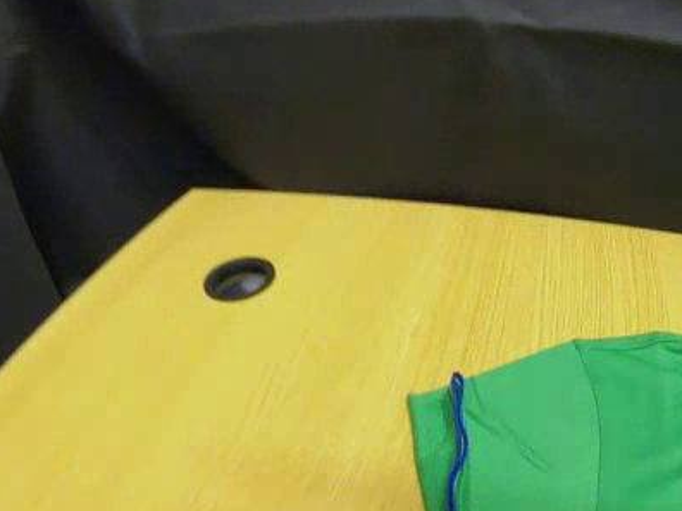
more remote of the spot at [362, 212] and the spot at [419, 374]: The spot at [362, 212].
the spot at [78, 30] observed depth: 46.4 cm.
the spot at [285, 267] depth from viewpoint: 40.3 cm.
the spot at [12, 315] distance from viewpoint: 56.0 cm.
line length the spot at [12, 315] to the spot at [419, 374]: 50.7 cm.
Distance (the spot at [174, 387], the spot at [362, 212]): 23.4 cm.
